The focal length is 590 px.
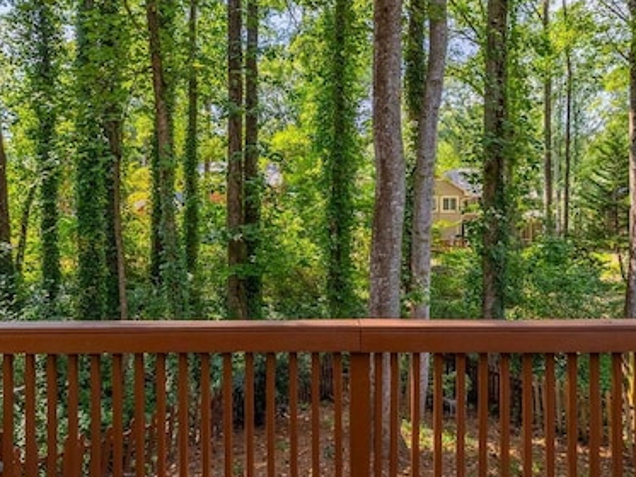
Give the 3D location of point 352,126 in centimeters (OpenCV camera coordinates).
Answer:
(60, -193, 1039)

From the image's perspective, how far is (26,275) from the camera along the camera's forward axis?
1314 cm

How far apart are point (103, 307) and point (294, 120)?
5240 millimetres

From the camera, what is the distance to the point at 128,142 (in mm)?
11538

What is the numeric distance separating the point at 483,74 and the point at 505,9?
994 millimetres

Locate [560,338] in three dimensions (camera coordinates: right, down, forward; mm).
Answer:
(952, 394, 2274)

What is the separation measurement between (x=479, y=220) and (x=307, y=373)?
3685 mm

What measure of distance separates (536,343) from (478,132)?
26.5ft

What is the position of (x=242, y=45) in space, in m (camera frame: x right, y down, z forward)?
(-1.29, -3.32, 10.41)

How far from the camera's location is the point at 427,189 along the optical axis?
24.6 ft

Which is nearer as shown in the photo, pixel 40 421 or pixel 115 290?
pixel 40 421

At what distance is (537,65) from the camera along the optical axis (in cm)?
1125

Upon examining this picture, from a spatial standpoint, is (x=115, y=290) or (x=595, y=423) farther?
(x=115, y=290)

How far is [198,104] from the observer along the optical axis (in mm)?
12159

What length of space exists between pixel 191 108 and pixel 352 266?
4330 mm

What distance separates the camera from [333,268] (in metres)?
10.2

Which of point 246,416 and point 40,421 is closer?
point 246,416

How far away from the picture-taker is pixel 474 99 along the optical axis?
15620mm

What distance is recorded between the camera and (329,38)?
9.97 meters

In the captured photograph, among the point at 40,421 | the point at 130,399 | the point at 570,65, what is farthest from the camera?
the point at 570,65

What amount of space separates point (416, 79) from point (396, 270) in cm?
460

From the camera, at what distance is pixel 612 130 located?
22063mm

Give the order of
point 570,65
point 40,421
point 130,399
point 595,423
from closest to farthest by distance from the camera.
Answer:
point 595,423 < point 40,421 < point 130,399 < point 570,65
